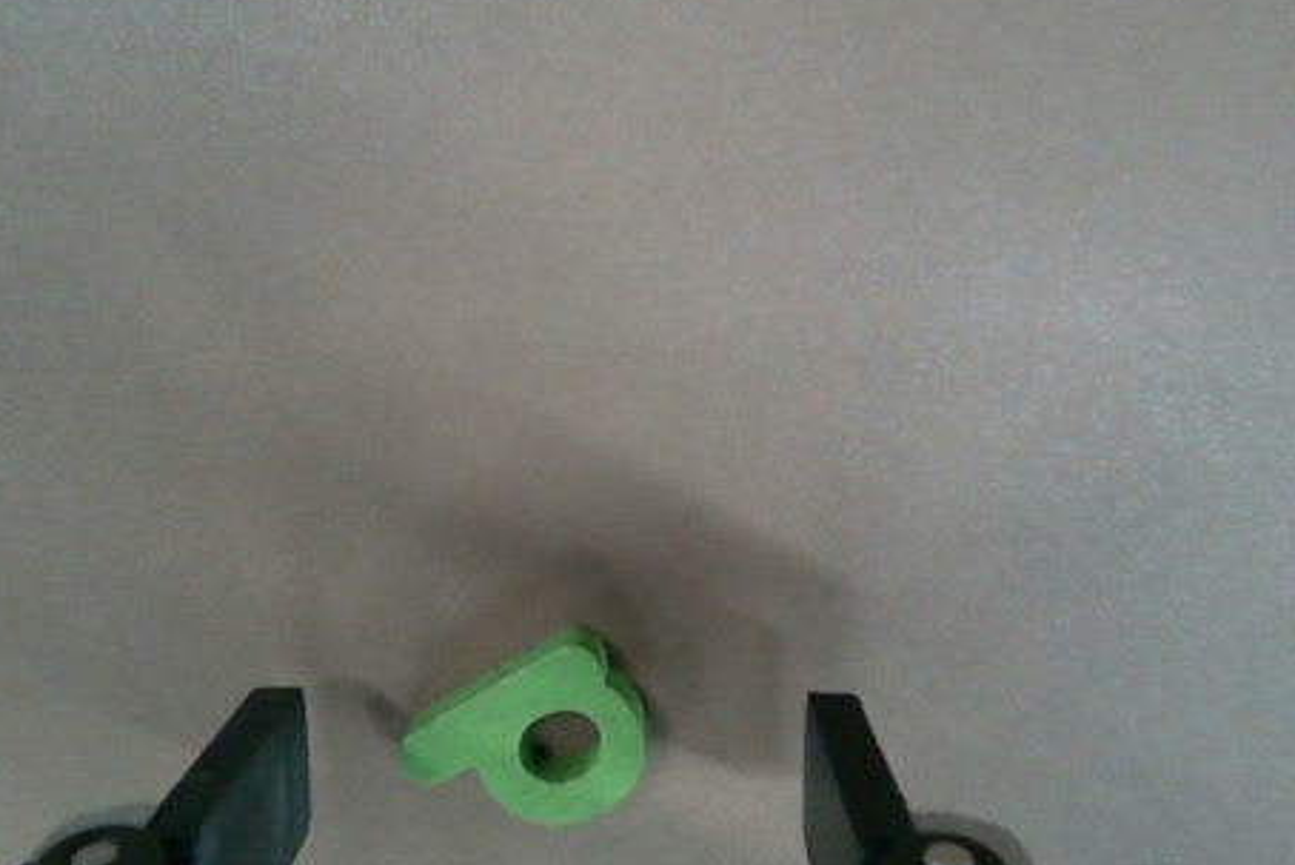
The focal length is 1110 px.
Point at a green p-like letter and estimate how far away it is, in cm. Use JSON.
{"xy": [483, 729], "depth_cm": 15.1}
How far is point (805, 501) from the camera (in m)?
0.155
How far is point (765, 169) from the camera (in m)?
0.148
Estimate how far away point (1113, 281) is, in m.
0.150
